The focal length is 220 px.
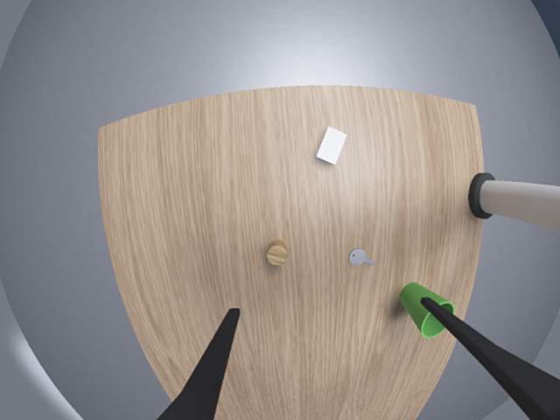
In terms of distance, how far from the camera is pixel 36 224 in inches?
40.41

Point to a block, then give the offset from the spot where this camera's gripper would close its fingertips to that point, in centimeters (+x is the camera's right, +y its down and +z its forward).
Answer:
(331,146), offset (3.6, -14.2, 17.6)

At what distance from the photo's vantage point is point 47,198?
99.6cm

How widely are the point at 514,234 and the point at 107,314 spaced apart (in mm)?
3080

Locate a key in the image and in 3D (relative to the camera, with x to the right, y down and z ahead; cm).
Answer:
[359,257], at (12.1, 7.3, 31.5)

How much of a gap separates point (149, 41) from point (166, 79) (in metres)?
0.37

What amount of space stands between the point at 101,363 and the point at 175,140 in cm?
232.0

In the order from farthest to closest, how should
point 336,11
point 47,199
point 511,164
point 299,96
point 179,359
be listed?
point 47,199
point 511,164
point 336,11
point 179,359
point 299,96

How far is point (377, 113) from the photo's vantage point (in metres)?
0.29

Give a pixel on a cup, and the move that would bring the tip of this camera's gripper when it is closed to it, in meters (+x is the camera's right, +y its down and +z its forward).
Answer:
(419, 313), offset (0.170, 0.096, 0.141)

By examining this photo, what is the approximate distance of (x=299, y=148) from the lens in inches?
11.82

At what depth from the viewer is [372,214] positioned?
31.1 cm

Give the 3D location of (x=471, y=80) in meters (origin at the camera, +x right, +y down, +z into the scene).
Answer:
(1.247, -0.842, 0.861)

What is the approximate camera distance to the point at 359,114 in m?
0.29

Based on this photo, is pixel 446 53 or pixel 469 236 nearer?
pixel 469 236

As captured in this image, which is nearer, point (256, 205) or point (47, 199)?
point (256, 205)

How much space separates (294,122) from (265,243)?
18.1 cm

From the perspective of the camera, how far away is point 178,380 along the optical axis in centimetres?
36.5

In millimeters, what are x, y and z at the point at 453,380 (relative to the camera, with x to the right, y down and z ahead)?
(1674, 1640, 1170)

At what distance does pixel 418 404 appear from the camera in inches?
15.00

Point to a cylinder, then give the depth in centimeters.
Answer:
(276, 252), 28.1 centimeters
